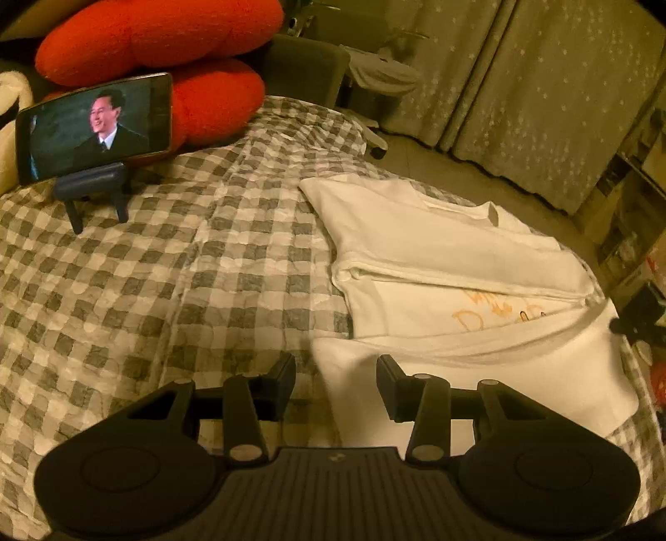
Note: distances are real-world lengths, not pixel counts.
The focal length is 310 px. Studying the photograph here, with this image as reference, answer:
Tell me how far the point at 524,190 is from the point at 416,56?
4.024 feet

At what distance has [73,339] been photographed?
164mm

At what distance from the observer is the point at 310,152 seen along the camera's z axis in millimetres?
408

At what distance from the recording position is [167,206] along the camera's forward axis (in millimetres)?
260

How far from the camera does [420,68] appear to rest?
1420mm

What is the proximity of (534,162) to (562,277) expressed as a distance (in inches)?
74.13

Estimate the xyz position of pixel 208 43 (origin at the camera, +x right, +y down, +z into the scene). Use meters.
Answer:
(-0.151, -0.291, 0.259)

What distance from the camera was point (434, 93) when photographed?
152.4cm

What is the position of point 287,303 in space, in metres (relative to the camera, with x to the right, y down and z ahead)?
(-0.033, 0.010, 0.214)

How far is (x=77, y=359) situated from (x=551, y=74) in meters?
2.279

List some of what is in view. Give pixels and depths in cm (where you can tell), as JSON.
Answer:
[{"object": "white T-shirt", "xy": [437, 266], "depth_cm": 26.8}, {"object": "red cushion", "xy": [166, 37]}, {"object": "phone", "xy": [93, 125], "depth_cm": 18.1}, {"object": "checked bedcover", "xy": [166, 291], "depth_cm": 21.0}]

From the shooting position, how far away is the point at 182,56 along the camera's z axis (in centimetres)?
25.5

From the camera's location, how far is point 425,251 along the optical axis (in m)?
0.278

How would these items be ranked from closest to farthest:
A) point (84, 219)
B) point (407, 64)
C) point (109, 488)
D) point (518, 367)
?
point (109, 488)
point (518, 367)
point (84, 219)
point (407, 64)

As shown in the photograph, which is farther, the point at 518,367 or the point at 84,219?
the point at 84,219

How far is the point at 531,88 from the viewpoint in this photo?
1314 mm

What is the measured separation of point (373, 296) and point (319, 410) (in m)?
0.096

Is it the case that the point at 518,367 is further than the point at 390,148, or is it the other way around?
the point at 390,148
